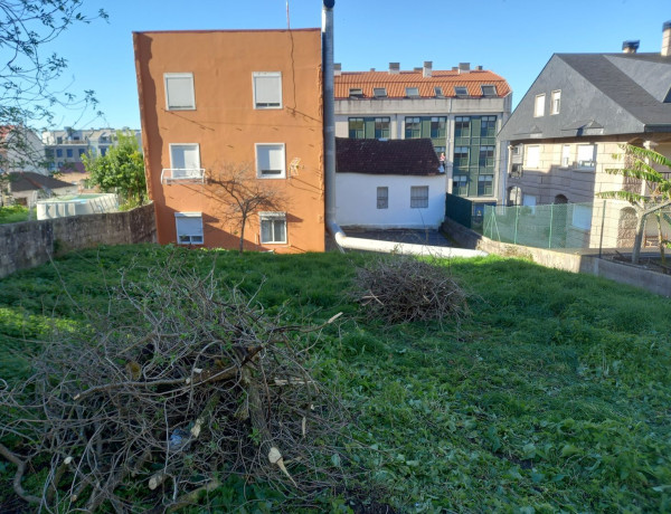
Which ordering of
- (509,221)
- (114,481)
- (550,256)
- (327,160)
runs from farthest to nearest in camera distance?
(327,160) → (509,221) → (550,256) → (114,481)

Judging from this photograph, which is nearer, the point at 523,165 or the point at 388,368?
the point at 388,368

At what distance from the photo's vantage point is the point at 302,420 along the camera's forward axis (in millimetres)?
4105

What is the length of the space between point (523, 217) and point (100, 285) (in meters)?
13.8

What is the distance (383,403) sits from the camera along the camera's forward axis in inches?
198

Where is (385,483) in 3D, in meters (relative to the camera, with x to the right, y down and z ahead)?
(0.39, 1.78, 3.74)

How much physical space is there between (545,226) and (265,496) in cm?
1464

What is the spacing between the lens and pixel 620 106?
1692cm

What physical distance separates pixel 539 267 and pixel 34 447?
12.3 metres

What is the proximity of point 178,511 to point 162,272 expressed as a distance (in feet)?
7.84

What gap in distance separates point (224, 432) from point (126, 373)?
913 mm

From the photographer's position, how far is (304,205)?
20.8m

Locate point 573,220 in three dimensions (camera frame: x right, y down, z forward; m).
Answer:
(8.00, -1.22, 15.99)

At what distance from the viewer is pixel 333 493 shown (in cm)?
365

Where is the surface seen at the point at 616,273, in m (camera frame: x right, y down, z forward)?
(7.49, 0.43, 12.65)

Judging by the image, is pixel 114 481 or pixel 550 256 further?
pixel 550 256

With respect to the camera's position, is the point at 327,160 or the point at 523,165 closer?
the point at 327,160

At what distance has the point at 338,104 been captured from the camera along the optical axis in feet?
133

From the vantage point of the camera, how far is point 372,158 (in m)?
28.5

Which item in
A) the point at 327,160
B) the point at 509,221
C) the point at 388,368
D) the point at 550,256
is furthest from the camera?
the point at 327,160

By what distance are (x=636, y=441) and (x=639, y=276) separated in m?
8.96

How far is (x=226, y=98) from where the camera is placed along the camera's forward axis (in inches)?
777

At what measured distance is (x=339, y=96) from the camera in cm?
4078
